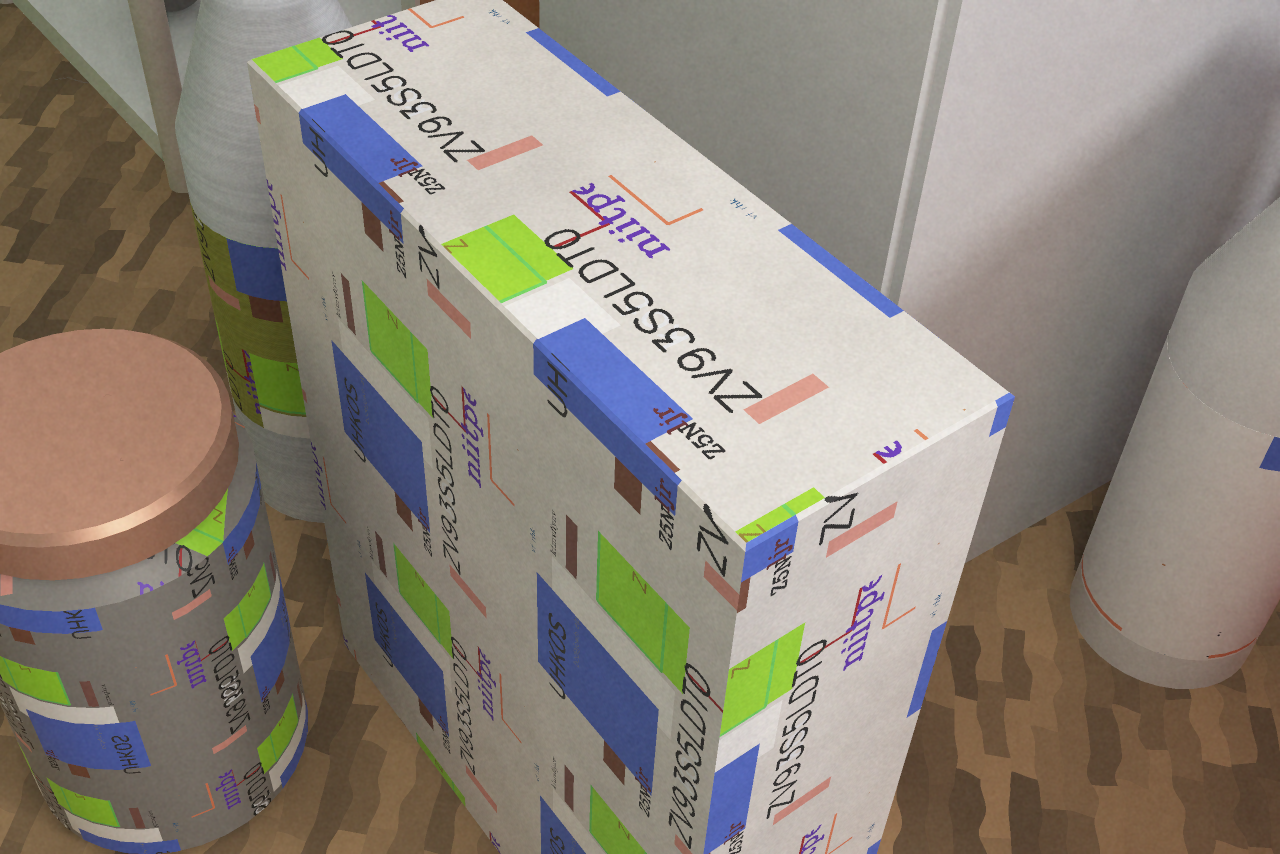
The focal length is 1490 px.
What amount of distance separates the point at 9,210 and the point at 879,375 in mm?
467

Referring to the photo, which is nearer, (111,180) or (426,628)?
(426,628)

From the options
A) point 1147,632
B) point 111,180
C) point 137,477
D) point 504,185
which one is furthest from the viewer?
point 111,180

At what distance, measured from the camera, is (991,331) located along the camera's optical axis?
40.4 centimetres

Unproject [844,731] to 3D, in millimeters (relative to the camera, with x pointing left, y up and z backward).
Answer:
(-41, -60, -295)

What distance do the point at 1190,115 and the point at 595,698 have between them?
0.746ft

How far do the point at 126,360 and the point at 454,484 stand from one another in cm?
9.4

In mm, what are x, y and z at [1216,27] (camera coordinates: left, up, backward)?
(-145, 101, -375)

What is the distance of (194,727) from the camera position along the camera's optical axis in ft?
1.208

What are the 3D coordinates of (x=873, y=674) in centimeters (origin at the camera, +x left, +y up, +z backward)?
(-4.5, -4.8, -28.6)

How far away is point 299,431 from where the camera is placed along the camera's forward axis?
462 mm

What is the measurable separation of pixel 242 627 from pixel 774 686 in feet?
0.519

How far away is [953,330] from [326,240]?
0.167m

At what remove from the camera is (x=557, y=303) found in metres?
0.261

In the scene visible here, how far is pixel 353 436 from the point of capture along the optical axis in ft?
1.184

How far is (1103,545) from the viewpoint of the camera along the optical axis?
1.476 ft

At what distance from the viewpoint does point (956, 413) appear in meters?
0.245

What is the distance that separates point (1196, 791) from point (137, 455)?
309 millimetres

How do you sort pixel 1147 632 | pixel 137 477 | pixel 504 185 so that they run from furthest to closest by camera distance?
pixel 1147 632 → pixel 137 477 → pixel 504 185

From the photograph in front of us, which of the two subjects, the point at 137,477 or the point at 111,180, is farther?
the point at 111,180

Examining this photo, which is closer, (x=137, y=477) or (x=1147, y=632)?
(x=137, y=477)

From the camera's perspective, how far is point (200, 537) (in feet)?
1.107

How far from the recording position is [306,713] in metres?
0.428
